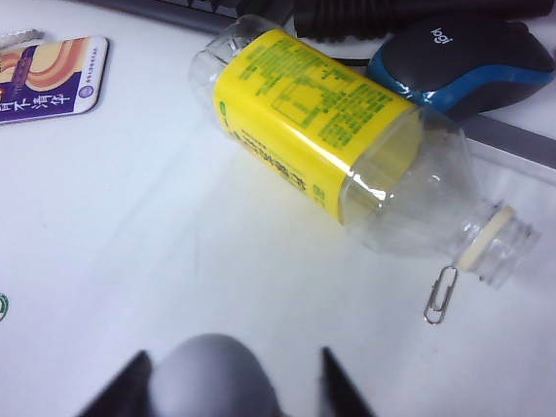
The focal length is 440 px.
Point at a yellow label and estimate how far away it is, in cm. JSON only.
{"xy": [304, 112], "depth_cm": 19.3}
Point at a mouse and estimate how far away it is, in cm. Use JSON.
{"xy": [460, 63], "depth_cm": 20.9}
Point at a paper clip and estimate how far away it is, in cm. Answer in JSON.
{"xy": [431, 310], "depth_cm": 19.9}
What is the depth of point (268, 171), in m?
0.249
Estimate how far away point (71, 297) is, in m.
0.234
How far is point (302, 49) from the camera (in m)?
0.213
